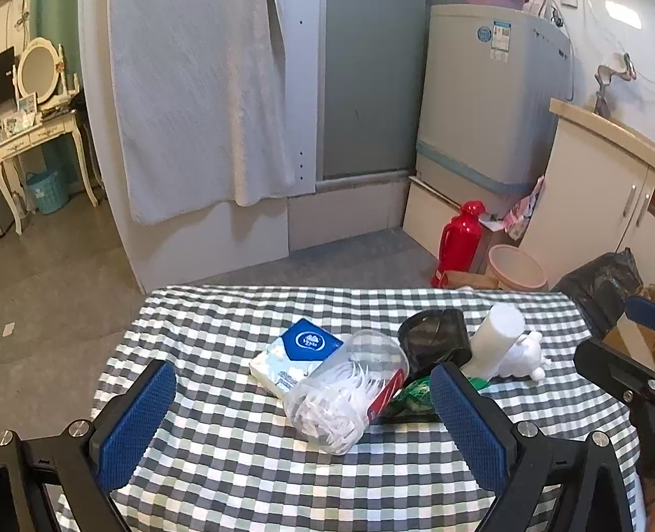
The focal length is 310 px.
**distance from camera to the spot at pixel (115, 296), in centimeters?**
About 102.7 cm from the camera.

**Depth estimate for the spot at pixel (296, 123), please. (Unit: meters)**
Roughly 0.980 m from the viewpoint.

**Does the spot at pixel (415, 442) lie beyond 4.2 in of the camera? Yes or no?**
Yes.

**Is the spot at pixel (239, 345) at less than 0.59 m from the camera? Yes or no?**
Yes.

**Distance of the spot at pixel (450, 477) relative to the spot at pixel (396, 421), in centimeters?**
Around 6.8 cm, point to point.

